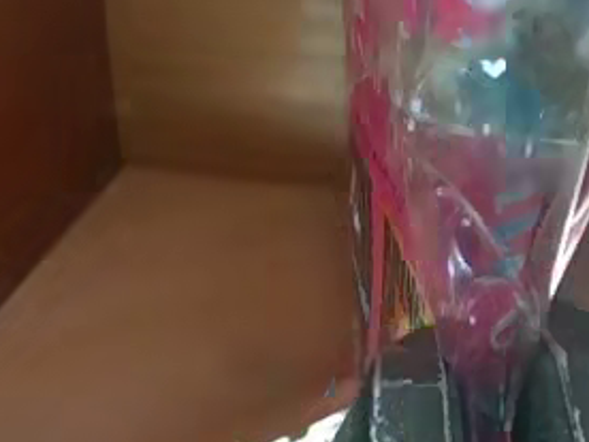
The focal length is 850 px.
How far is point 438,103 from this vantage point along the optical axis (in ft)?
0.239

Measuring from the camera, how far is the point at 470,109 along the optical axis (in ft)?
0.233

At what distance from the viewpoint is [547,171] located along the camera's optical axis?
0.230ft

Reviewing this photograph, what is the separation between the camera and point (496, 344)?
7.6cm

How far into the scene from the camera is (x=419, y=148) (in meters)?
0.076

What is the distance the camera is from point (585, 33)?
0.220 ft

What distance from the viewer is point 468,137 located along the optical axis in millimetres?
72

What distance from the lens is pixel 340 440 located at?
2.89 inches

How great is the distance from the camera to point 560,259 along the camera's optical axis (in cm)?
7.3

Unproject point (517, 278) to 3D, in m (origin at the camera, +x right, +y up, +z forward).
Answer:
(0.020, -0.005, 0.074)
